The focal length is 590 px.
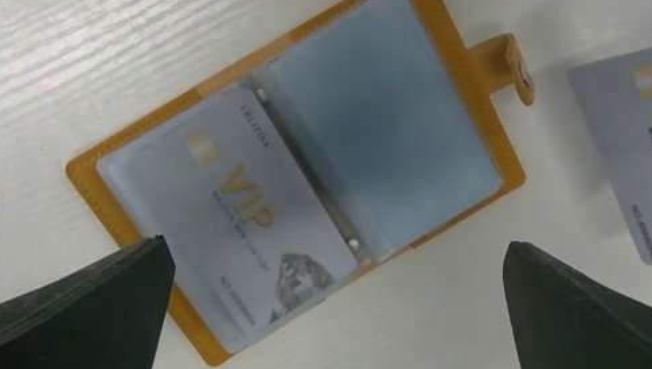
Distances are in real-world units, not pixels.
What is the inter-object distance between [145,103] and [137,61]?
0.016 m

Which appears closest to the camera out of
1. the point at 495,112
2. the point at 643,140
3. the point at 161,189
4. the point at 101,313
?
the point at 101,313

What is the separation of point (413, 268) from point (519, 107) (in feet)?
0.277

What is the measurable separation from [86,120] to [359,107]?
0.105 meters

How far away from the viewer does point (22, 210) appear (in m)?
0.232

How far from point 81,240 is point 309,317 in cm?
10.0

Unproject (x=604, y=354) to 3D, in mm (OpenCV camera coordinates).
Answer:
(42, 26, 86)

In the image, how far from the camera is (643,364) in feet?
0.244

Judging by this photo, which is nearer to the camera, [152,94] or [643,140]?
[643,140]

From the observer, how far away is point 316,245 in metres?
0.237

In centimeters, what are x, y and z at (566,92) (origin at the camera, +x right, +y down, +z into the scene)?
(10.5, -4.0, 24.8)

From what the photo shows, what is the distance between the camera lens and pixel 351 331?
262 millimetres

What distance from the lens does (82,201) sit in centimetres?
23.4

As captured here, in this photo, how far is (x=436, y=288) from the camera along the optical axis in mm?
262

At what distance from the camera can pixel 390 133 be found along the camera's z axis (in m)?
0.233

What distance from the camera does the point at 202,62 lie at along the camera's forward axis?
227mm

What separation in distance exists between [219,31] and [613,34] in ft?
0.545

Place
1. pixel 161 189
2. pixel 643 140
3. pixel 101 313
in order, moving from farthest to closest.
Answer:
1. pixel 161 189
2. pixel 643 140
3. pixel 101 313

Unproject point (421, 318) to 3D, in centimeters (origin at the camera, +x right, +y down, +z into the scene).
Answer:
(4.4, 6.1, 26.5)

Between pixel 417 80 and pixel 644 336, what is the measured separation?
160mm

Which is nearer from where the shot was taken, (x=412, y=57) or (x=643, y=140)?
(x=643, y=140)

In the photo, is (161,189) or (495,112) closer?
(161,189)

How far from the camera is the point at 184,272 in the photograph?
231 millimetres
